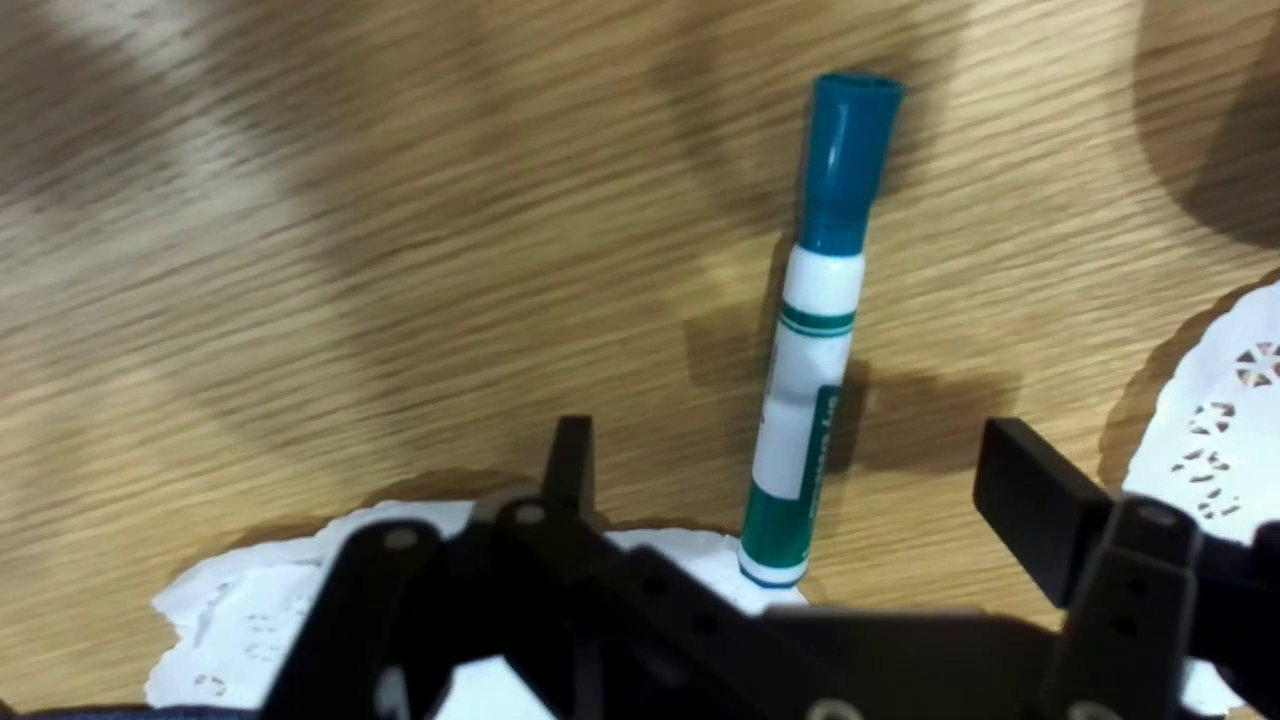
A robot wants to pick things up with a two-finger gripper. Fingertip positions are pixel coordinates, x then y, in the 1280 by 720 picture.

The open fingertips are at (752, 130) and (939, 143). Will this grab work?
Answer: No

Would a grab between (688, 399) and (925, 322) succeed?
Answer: Yes

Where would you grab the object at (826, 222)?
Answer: [[723, 352], [882, 364]]

